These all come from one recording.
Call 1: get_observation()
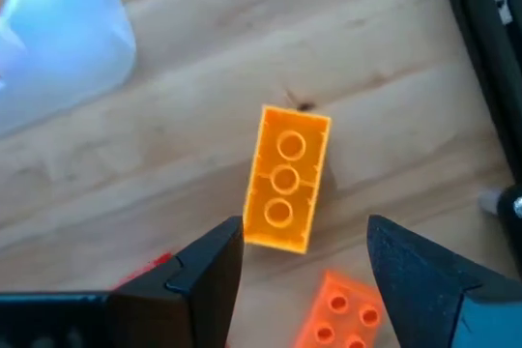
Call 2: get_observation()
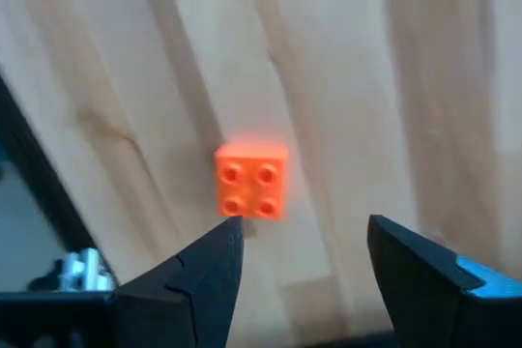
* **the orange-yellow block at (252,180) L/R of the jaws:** Left.
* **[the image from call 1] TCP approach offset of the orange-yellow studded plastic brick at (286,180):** 4.3 cm.
